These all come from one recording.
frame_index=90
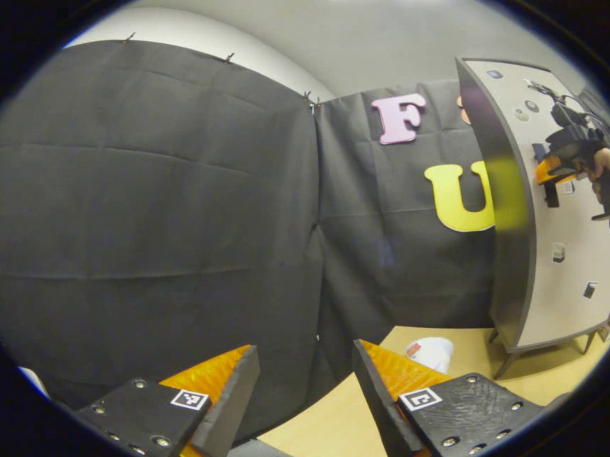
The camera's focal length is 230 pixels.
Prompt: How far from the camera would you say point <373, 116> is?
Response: Approximately 105.1 centimetres.

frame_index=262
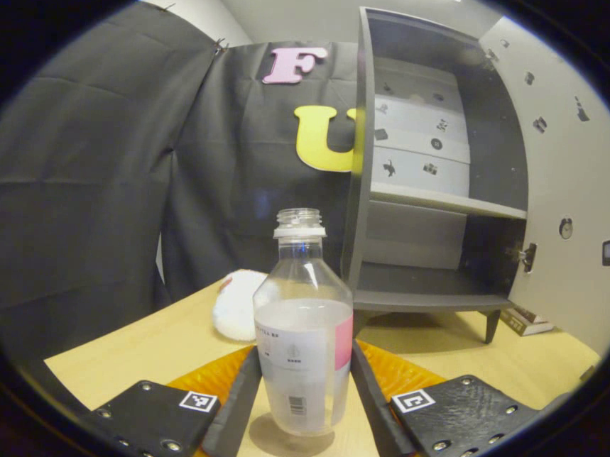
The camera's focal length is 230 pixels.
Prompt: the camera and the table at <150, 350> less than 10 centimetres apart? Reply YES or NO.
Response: NO.

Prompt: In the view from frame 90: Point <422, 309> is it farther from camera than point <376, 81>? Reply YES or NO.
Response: NO.

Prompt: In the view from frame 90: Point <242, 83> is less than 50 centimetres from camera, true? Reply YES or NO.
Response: NO.

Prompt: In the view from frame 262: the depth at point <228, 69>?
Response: That's 85.5 centimetres.

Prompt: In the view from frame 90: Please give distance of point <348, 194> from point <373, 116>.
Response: Roughly 53.1 centimetres in a straight line.

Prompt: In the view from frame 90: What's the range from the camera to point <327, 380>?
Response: The camera is 98.6 centimetres from point <327, 380>.

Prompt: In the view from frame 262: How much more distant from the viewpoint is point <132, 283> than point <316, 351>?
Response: By about 58.2 centimetres.

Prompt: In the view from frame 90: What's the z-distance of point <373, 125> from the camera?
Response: About 104.5 centimetres.

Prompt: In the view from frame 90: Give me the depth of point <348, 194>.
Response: Point <348, 194> sits about 105.4 centimetres away.

